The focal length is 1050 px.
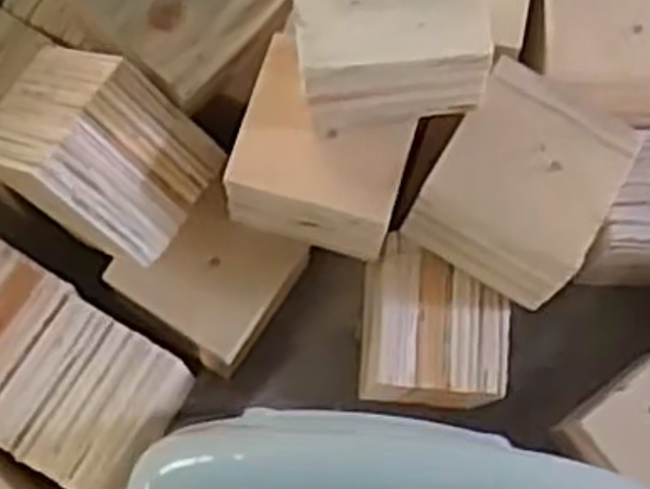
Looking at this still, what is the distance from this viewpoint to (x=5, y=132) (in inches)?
23.72

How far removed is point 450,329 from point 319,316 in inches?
4.82

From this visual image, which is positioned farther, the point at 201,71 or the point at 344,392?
the point at 344,392

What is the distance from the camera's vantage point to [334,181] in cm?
57.7

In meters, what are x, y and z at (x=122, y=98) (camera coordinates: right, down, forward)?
(-0.111, -0.080, 0.573)

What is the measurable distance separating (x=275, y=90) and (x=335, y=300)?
0.621 feet

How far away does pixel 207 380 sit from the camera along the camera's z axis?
2.283 ft

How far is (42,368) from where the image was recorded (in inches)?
24.10

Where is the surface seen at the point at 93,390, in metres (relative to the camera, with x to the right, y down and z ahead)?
(-0.133, 0.084, 0.607)

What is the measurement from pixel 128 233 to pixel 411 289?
6.61 inches

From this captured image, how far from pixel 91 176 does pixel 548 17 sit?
275mm

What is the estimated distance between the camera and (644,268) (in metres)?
0.665

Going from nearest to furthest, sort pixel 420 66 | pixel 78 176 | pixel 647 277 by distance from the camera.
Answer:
pixel 420 66
pixel 78 176
pixel 647 277

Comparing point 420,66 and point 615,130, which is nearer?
point 420,66

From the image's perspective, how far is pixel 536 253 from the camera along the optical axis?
56.3 centimetres

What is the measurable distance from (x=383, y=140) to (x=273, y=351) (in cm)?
19.5

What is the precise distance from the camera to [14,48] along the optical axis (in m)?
0.662

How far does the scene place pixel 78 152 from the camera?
1.870 feet

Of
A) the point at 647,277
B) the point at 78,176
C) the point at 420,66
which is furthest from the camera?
the point at 647,277

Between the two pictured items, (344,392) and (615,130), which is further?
(344,392)

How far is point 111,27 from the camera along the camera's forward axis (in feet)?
1.921

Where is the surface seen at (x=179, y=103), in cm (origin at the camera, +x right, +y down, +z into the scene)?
(-8.2, -7.9, 58.9)

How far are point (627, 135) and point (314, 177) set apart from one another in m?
0.175
